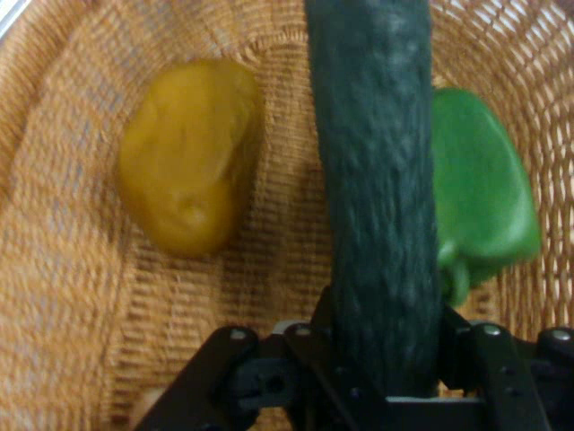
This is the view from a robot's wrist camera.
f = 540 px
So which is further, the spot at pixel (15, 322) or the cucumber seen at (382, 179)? The spot at pixel (15, 322) is more distant.
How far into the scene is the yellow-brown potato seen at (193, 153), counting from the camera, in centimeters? It's roughly 21 cm from the lens.
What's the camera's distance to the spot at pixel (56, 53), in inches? The camera is 9 in from the spot at pixel (56, 53).
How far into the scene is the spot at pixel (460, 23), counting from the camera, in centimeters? Close to 26 cm.
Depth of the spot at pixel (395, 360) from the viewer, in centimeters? Roughly 14 cm from the viewpoint.
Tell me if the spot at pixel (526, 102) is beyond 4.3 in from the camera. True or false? True
